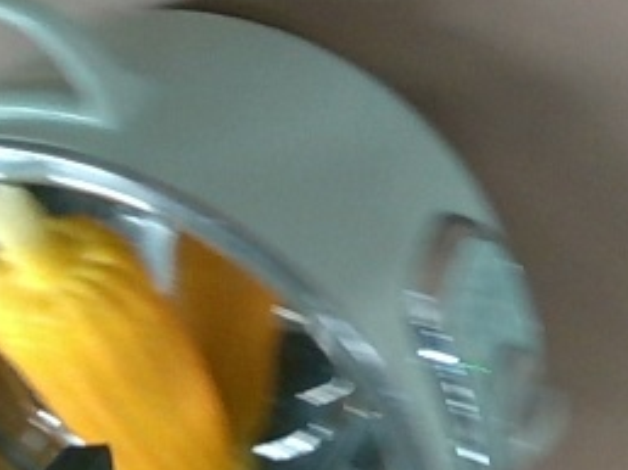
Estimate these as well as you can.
What's the range from the camera to the corn at (105, 361)? [metres] Roughly is fine. Tell me briefly. Estimated at 0.33m.
How distant is the corn at (105, 361) from the pot at (337, 157)? [metres] Roughly is fine. Tell me briefly. Looks like 0.11m.
Camera distance of the spot at pixel (40, 20)? [metres] Roughly is fine. Tell me briefly. Maybe 0.26m.
